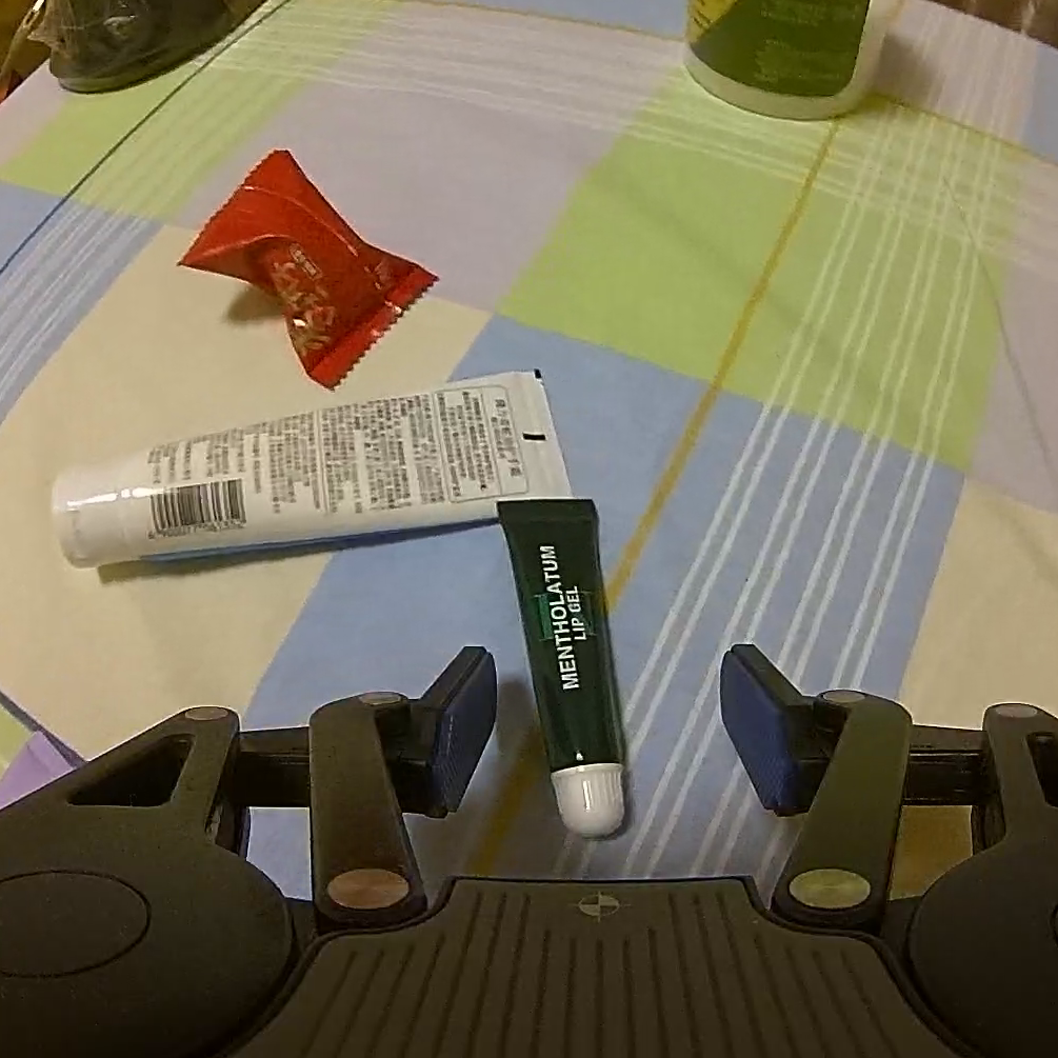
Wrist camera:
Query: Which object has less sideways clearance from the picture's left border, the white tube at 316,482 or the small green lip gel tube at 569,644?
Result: the white tube
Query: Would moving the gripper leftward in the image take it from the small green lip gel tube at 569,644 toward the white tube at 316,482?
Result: yes
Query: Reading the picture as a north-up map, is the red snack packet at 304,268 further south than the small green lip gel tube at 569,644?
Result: no
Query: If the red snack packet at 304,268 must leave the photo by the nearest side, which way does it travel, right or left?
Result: left
